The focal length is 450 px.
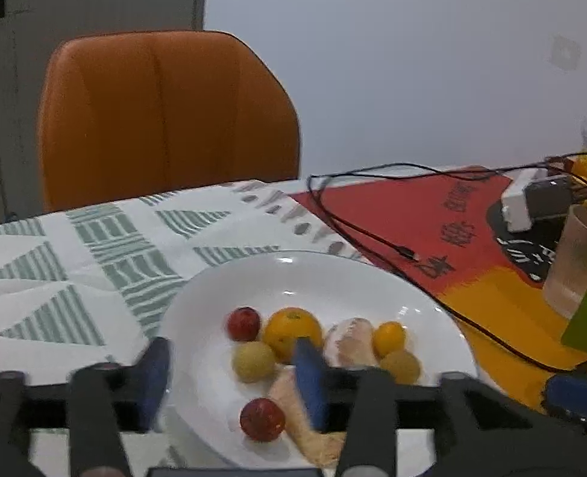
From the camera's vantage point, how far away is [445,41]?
81.7 centimetres

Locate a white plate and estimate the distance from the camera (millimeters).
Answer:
(220, 288), 313 millimeters

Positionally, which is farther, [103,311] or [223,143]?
[223,143]

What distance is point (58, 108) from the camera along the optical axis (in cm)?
54.0

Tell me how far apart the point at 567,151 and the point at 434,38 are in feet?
1.175

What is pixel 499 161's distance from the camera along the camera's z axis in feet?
2.597

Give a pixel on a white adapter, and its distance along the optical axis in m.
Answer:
(518, 199), 0.535 m

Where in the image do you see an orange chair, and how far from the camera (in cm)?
[167, 115], 71.8 cm

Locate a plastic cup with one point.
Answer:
[580,261]

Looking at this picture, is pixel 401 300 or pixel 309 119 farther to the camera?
pixel 309 119

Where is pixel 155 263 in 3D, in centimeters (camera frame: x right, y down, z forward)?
(-11.6, 2.1, 36.6)

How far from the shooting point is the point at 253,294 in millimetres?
326

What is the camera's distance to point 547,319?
39.6 cm

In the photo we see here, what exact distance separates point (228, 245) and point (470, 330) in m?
0.233

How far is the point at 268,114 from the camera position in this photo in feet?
2.543

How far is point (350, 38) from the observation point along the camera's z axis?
102.5 cm

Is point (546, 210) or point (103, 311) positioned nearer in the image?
point (103, 311)

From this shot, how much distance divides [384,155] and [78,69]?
0.707 meters

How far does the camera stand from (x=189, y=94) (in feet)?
2.387

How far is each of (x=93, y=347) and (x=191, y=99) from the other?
0.555 meters

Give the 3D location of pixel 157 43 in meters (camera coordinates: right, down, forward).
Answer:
(-0.227, -0.339, 0.699)
